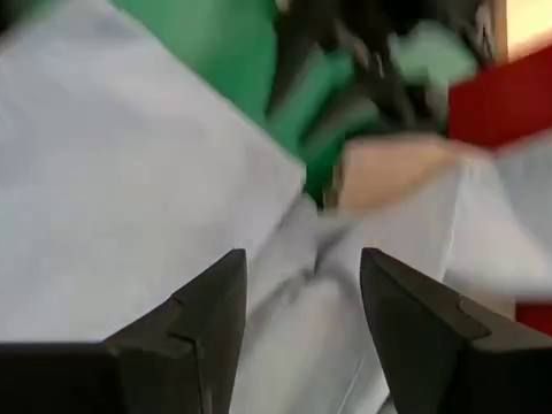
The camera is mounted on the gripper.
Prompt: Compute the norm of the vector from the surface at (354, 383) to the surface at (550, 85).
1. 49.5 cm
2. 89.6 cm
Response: 1. 49.5 cm

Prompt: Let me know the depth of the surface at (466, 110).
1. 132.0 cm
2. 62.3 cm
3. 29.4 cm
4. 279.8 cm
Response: 2. 62.3 cm

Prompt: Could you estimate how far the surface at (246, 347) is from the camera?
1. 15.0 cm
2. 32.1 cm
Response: 2. 32.1 cm

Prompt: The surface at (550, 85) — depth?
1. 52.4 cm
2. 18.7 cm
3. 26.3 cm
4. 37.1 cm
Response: 1. 52.4 cm

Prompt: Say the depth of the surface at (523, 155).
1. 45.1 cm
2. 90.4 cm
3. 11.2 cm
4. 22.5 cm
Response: 1. 45.1 cm

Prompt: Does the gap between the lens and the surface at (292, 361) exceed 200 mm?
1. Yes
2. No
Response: 1. Yes

